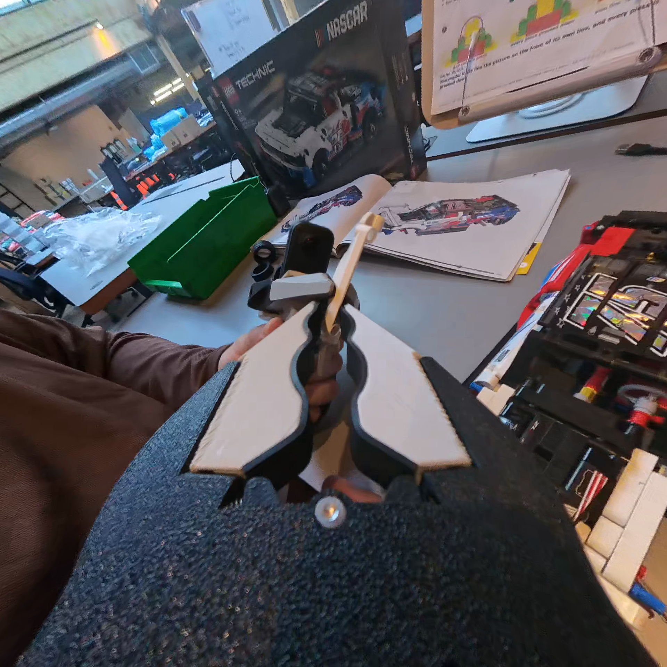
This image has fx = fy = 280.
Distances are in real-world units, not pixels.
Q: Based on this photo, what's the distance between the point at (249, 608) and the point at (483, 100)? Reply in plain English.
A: distance from the point at (249, 608) to the point at (483, 100) is roughly 582 mm
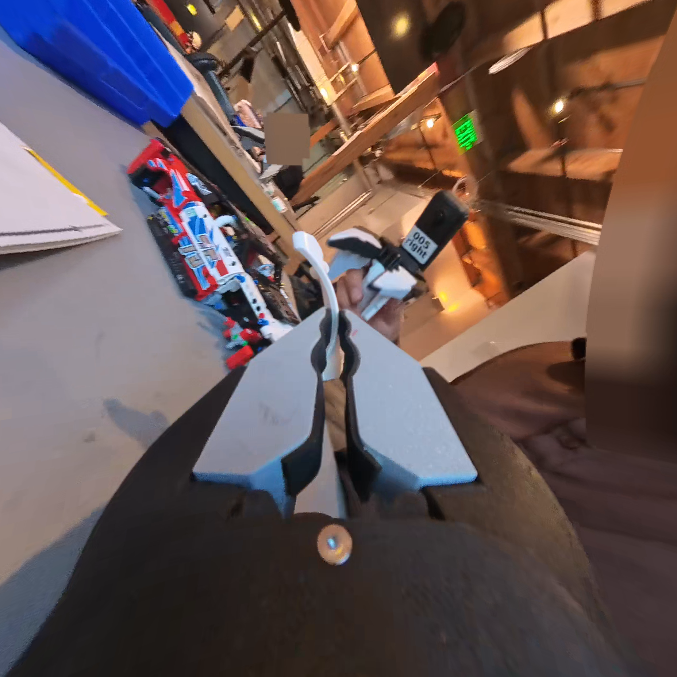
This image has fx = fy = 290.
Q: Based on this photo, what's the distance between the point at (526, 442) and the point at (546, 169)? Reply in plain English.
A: distance from the point at (526, 442) to the point at (546, 169) is roughly 4019 mm
